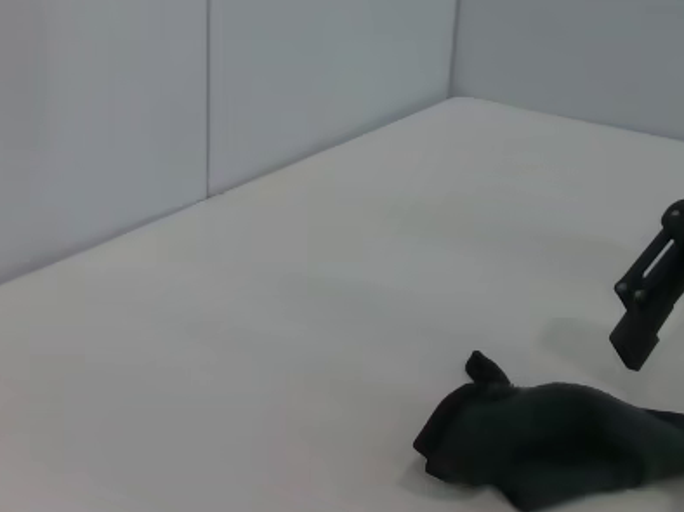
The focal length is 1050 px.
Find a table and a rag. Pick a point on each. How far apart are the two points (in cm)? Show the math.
Table: at (155, 478), depth ≈ 46.9 cm
Rag: at (563, 446), depth ≈ 47.6 cm
Gap in the image plane ≈ 18.2 cm
Depth gap = 47.6 − 46.9 = 0.7 cm
Total distance = √(gap in the image plane² + depth gap²) = √(18.2² + 0.7²) = 18.2 cm
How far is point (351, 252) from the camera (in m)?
0.709
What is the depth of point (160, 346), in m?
0.577
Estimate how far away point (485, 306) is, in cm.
64.8
